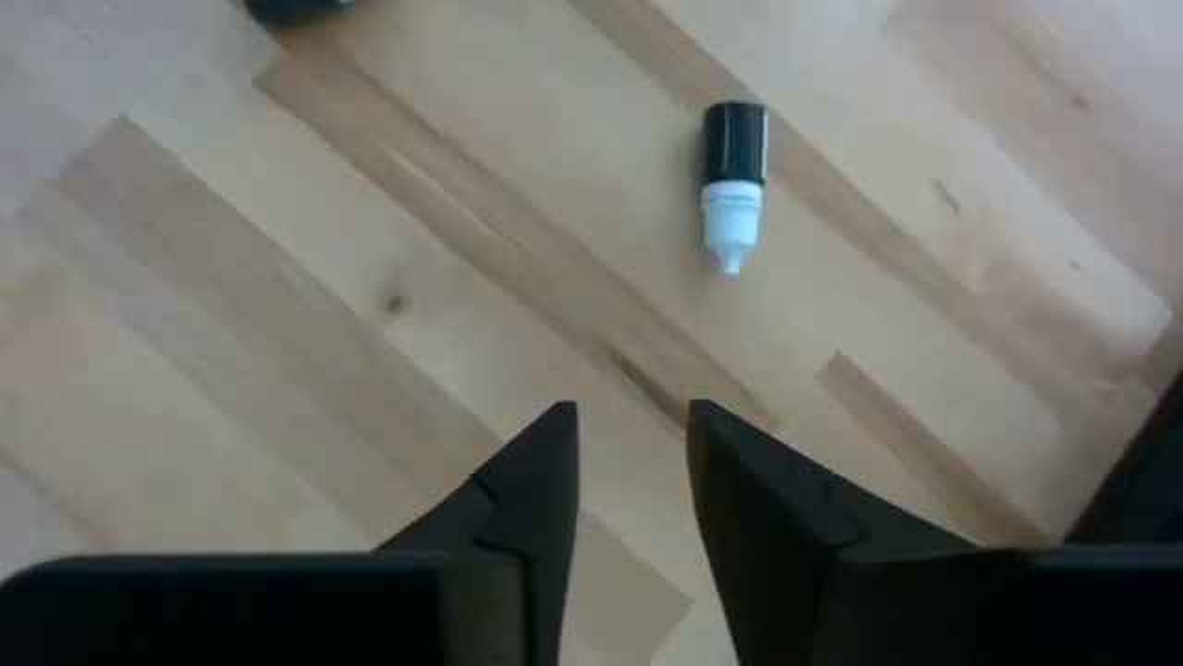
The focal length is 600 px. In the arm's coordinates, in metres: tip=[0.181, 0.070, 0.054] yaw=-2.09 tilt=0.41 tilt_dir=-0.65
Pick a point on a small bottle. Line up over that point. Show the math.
Small bottle: pixel (732, 119)
Going straight down, the gripper lands at: (611, 406)
Gap right in the picture ≈ 0.034 m
Gap up in the picture ≈ 0.080 m
Picture right, in the arm's axes = (cos(yaw), sin(yaw)) = (cos(-2.09), sin(-2.09)) = (-0.496, -0.868)
Picture up, in the arm's axes = (-sin(yaw), cos(yaw)) = (0.868, -0.496)
Move = gap right × picture right + gap up × picture up = 0.034 × (-0.496, -0.868) + 0.080 × (0.868, -0.496) = (0.053, -0.069) m
Goal = tip + move = (0.181, 0.070) + (0.053, -0.069) = (0.234, 0.001) m
Length of the move = √(0.053² + (-0.069)²) = 0.087 m
Lined up before moving (within 0.02 m)? 0.087 ≥ 0.02, so no
